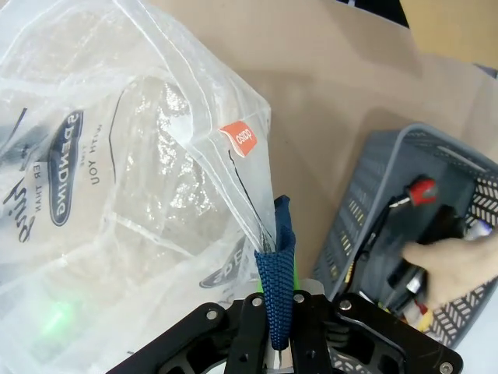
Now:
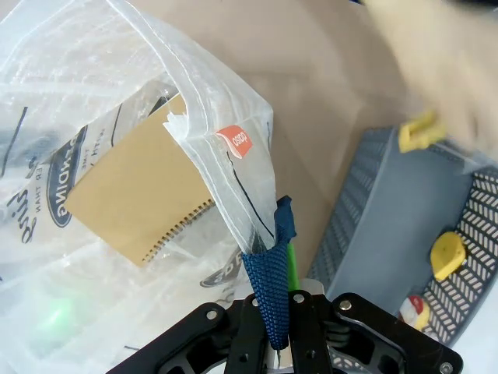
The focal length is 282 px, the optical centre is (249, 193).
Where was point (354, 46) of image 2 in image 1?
[359, 48]
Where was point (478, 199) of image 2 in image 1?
[481, 204]
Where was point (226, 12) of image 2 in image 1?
[230, 12]
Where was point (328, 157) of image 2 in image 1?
[332, 161]
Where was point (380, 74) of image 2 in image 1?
[385, 77]
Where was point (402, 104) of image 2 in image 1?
[407, 107]
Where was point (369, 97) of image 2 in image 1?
[375, 100]
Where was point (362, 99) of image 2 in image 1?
[367, 102]
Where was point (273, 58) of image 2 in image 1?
[277, 60]
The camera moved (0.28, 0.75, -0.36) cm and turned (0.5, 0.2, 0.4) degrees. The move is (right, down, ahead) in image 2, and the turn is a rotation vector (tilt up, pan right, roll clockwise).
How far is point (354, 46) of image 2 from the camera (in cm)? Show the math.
Same point in image 1: (359, 48)
Lens distortion: too large to triangulate
Estimated depth ≈ 32.1 cm
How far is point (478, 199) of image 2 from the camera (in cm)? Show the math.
Same point in image 1: (481, 204)
Lens distortion: too large to triangulate
Estimated depth ≈ 32.2 cm
